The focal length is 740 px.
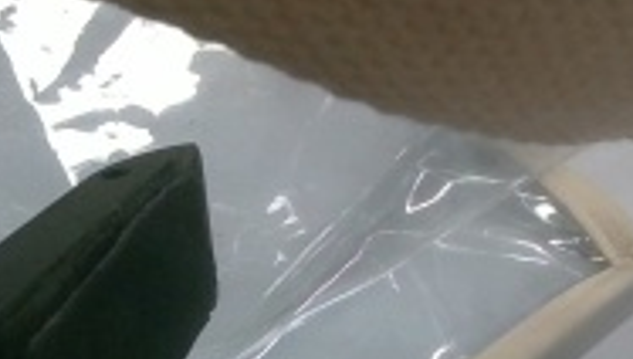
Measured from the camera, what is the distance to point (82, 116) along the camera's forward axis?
0.220m

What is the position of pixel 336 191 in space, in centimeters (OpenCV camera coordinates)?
(0.6, 0.3, 19.7)

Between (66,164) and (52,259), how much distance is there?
14.3cm

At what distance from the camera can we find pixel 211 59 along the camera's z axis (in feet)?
0.779

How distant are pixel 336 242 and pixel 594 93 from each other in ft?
0.430

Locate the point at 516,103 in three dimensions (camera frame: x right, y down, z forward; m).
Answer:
(0.016, -0.006, 0.058)

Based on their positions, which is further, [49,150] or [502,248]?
[49,150]

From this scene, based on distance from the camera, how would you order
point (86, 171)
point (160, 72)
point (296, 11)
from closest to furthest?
point (296, 11)
point (86, 171)
point (160, 72)

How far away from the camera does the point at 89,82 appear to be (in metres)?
0.229

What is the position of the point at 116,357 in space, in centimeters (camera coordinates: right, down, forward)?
(-1.8, 1.7, 7.6)

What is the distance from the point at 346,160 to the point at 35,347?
14.5 cm

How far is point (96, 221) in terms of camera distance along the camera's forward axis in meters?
0.076

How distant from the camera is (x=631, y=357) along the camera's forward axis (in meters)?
0.163

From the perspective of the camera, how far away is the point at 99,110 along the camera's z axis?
222 millimetres

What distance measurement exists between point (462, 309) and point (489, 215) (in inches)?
1.12

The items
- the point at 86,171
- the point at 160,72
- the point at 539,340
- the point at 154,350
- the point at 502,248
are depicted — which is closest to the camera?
the point at 154,350

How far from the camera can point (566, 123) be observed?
6.1 centimetres

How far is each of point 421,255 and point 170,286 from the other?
10.5 centimetres

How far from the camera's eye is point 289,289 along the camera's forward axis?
177 millimetres

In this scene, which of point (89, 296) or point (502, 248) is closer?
point (89, 296)

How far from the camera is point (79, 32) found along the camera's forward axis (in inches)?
9.71

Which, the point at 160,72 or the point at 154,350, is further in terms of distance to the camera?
the point at 160,72
